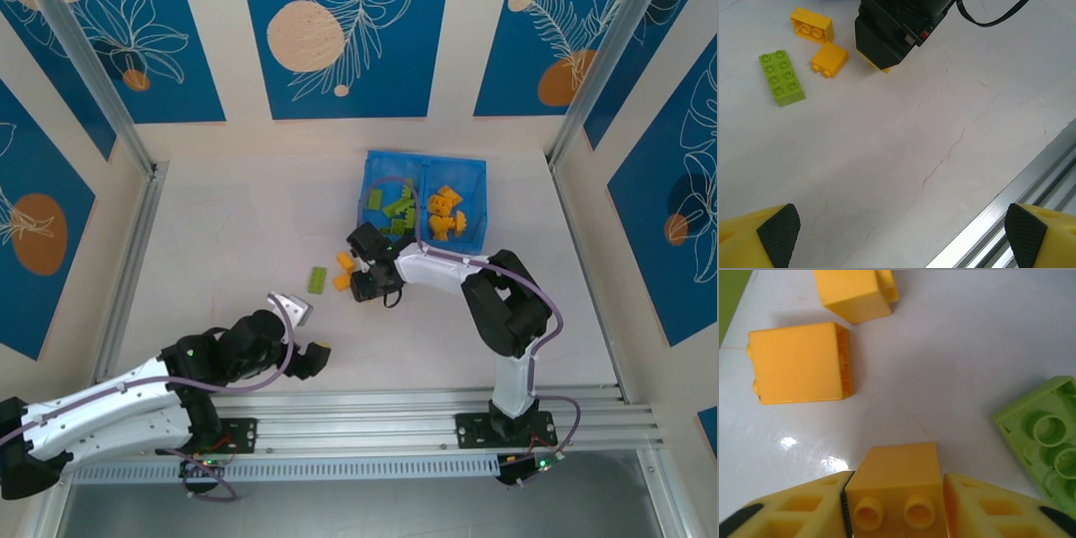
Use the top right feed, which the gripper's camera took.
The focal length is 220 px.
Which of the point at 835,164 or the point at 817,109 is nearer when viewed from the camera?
the point at 835,164

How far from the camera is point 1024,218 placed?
8.1 centimetres

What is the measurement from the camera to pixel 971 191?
10.03 inches

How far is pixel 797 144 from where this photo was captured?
0.244 metres

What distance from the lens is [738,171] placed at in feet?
0.739

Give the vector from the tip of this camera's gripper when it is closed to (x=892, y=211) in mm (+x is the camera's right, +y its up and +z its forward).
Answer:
(-8, -48, 140)

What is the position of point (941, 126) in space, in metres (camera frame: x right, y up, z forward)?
(0.055, 0.010, 0.280)

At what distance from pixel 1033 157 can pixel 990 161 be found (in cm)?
6.2

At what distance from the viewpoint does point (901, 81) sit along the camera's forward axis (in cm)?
29.6

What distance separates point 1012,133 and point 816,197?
10.02 inches

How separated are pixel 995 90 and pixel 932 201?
0.610ft

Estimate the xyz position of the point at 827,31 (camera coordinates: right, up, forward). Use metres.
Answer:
(-0.090, 0.131, 0.280)

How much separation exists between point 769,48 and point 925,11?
0.216 m

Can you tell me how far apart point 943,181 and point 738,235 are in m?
0.214

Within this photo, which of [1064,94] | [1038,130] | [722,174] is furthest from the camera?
[1064,94]

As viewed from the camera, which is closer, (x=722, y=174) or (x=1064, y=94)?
(x=722, y=174)

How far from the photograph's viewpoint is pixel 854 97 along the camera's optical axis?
0.276m

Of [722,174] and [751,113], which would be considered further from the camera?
[751,113]

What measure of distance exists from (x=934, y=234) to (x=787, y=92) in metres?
0.224

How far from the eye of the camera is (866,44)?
224 mm

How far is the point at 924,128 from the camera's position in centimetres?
27.5

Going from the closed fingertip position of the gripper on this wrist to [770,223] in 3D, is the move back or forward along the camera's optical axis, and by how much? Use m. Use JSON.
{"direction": "back", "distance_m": 0.018}

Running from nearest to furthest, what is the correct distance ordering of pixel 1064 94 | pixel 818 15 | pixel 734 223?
pixel 734 223 < pixel 818 15 < pixel 1064 94

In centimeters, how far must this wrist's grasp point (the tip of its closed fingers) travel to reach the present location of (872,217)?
14.8

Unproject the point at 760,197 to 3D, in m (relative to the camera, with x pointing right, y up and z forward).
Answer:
(-0.139, -0.065, 0.220)

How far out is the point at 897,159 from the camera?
0.256 meters

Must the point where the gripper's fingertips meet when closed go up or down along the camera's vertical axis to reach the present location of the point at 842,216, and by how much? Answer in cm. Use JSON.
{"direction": "down", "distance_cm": 5.0}
